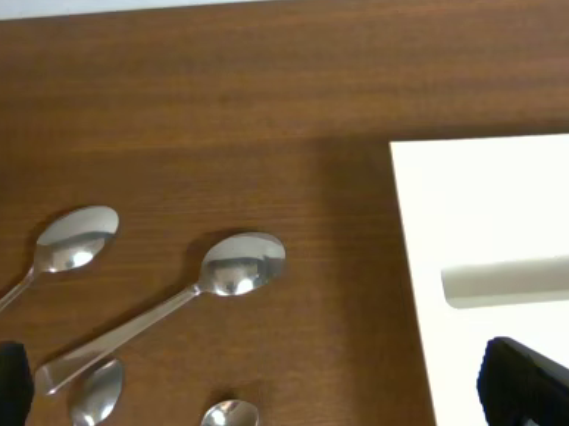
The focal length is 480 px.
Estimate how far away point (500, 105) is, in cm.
39.5
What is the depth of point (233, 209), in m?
0.360
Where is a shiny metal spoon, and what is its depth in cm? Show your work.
Position in the image: (99, 394)
Opposite edges: (72, 400), (102, 421)
Apparent size = sqrt((102 - 72)**2 + (421 - 400)**2) = 37 px
True size ~ 2.4 cm
Depth = focal length * true size / apparent size = 480 * 2.4 / 37 = 31.1 cm
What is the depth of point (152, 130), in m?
0.388
